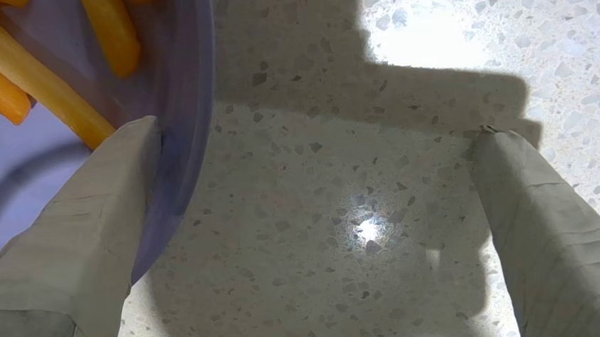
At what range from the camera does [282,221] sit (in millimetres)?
151

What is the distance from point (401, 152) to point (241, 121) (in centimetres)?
4.8

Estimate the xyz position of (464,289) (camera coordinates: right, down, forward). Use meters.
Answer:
(0.055, 0.041, 0.158)

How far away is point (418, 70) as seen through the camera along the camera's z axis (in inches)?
5.07

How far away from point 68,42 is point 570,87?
143mm

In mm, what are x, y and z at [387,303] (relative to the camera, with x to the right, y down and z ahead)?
(30, 47, 162)

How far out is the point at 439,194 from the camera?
0.144 m

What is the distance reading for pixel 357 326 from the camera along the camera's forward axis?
0.167 meters

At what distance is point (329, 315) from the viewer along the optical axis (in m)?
0.166

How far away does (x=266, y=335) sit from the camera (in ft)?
0.559

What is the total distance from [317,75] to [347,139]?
2.1cm

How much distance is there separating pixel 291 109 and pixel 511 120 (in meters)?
0.062

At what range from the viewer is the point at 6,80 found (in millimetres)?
133

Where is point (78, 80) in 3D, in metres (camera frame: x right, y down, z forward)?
(-0.068, -0.027, 0.136)

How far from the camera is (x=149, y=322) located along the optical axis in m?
0.170

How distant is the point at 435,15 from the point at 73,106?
10.6cm

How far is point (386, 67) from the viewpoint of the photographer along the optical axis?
0.419 ft
